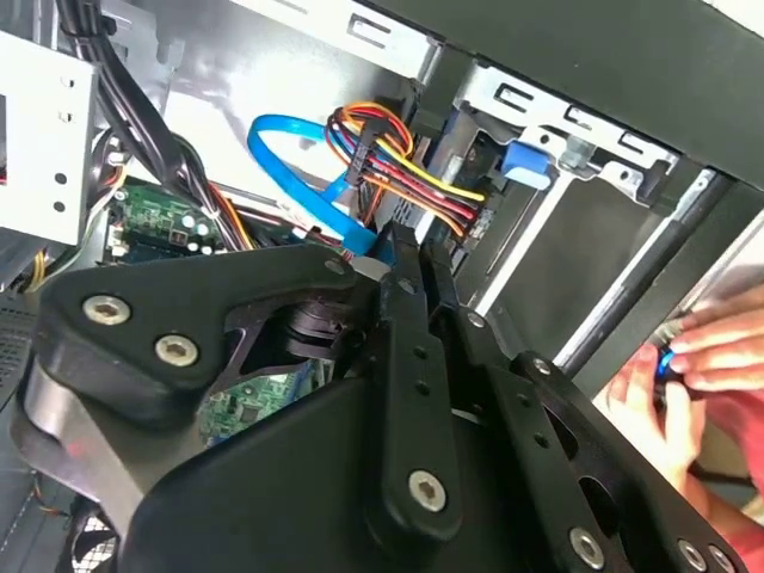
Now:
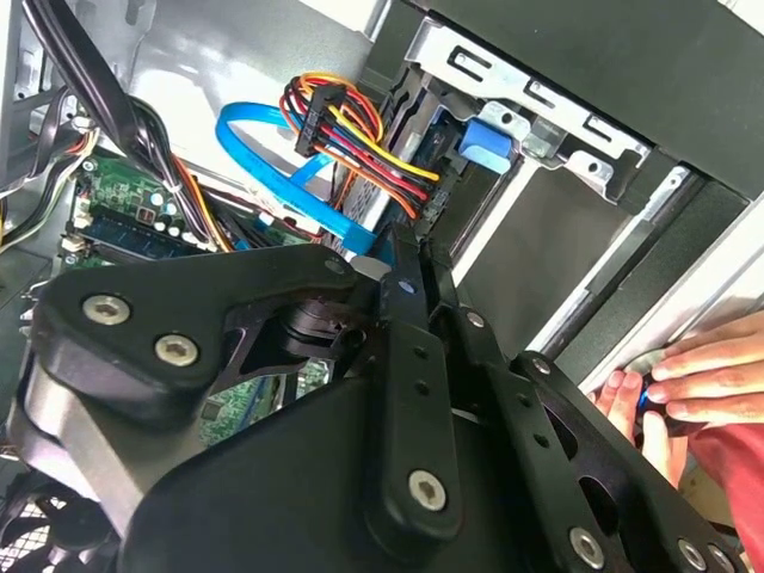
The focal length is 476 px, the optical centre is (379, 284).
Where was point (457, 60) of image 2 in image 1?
[503, 95]
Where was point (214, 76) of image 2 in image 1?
[233, 98]
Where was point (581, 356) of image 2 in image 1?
[620, 347]
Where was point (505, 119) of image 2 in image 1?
[543, 140]
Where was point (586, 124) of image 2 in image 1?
[621, 141]
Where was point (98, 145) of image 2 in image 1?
[129, 175]
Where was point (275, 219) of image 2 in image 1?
[307, 232]
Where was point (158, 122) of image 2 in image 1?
[193, 153]
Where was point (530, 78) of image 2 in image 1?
[569, 105]
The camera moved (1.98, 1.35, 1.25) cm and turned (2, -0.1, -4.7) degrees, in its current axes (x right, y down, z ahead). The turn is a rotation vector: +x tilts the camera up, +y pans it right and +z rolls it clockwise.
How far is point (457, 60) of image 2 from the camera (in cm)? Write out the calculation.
In image 1: (503, 95)
Lens distortion: small
Corrected for the turn = (503, 95) rotated by (-2, 0.1, 4.7) degrees = (517, 125)
Disparity in y = 125 - 60 = 65 px
Pixels from centre = 125 - 284 = -159 px
Depth = (focal length · move down - pixels from centre · move ahead) / disparity = (476 · 1.35 - (-159) · 1.25) / 65 = (642.6 - (-198.75)) / 65 = 841.35 / 65 = 12.9 cm
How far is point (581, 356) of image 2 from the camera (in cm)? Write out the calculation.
In image 1: (620, 347)
Lens distortion: small
Corrected for the turn = (620, 347) rotated by (-2, 0.1, 4.7) degrees = (616, 384)
Disparity in x = 616 - 581 = 35 px
Pixels from centre = 616 - 379 = 237 px
Depth = (focal length · move right - pixels from centre · move ahead) / disparity = (476 · 1.98 - 237 · 1.25) / 35 = (942.48 - 296.25) / 35 = 646.23 / 35 = 18.5 cm
